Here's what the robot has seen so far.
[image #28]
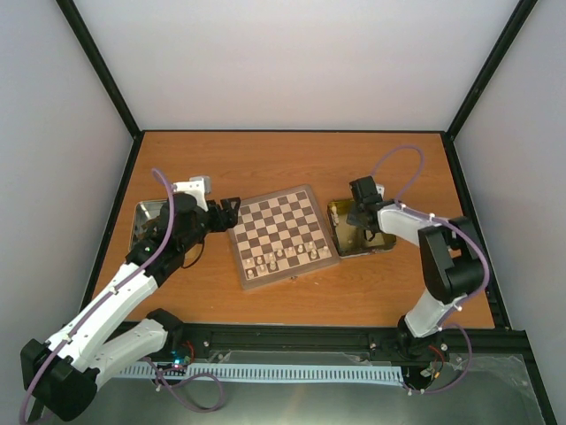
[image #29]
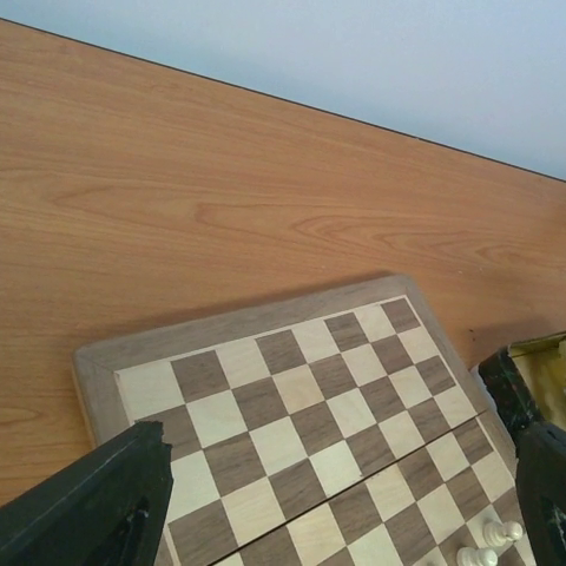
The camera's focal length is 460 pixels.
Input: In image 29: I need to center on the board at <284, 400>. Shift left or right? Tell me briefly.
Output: Going by the photo, left.
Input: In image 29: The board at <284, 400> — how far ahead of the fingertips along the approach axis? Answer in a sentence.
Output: I'd say 7.1 inches.
